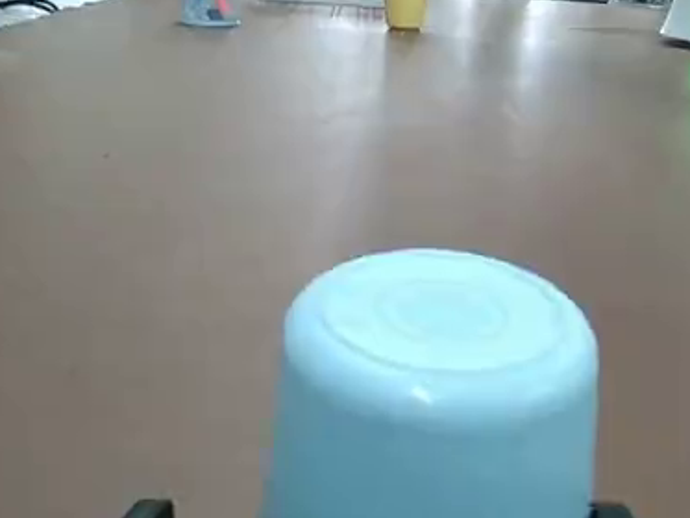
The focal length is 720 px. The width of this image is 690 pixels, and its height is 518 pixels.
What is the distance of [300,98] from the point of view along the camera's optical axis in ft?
2.09

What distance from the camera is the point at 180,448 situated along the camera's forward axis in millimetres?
220

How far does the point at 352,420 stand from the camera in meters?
0.11

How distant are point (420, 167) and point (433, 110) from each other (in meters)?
0.17

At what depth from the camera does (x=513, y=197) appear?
0.43 meters

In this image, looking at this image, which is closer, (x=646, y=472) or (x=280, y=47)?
(x=646, y=472)

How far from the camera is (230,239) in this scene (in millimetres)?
362

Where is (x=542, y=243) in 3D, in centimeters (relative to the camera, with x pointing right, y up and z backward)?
(10.3, 0.8, -36.7)

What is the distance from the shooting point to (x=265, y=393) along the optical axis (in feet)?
0.81

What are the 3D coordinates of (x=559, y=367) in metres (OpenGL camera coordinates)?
(0.034, -0.017, -0.111)

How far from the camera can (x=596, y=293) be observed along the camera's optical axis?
0.32 metres

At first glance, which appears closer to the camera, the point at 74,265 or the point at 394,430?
the point at 394,430

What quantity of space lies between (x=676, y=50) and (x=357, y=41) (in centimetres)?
48.3

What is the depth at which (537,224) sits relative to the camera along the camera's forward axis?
38.8cm

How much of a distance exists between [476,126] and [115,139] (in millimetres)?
270

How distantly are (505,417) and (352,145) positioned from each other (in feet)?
1.40

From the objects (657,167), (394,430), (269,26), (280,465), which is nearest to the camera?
(394,430)

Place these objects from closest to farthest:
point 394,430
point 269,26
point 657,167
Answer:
point 394,430, point 657,167, point 269,26

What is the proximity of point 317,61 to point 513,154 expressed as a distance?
36.3 centimetres

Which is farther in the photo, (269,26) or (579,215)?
(269,26)

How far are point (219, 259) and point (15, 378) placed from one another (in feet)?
0.36

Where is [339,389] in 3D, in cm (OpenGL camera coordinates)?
(-0.1, -2.0, -11.0)

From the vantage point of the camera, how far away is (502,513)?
10.9cm
